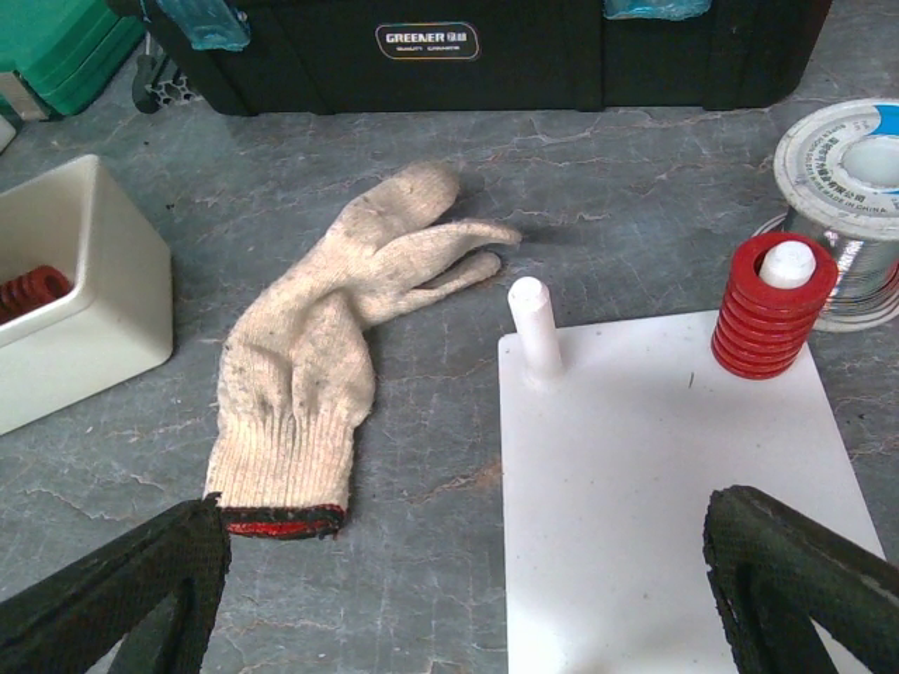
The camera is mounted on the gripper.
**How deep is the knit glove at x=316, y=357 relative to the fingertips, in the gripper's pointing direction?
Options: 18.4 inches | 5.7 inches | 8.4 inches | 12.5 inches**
5.7 inches

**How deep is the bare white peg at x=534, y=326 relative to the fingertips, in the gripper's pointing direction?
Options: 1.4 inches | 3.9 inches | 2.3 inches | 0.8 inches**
3.9 inches

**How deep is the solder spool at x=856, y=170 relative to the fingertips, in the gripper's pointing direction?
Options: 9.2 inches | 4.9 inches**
4.9 inches

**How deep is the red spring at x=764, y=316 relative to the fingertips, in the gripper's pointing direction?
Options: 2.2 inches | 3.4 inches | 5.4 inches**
3.4 inches

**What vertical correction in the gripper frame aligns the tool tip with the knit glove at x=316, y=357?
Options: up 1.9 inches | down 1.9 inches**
down 1.9 inches

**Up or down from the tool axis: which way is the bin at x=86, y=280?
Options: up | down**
down

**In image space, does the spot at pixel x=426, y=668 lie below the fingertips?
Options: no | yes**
yes

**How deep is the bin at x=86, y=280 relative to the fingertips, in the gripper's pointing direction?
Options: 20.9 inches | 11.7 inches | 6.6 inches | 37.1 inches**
6.6 inches

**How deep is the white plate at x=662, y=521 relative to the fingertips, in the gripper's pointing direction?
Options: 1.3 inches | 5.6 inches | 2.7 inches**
2.7 inches

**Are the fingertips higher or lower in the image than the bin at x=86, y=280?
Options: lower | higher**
lower

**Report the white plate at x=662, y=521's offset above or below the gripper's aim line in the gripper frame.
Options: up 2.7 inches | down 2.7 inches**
down 2.7 inches

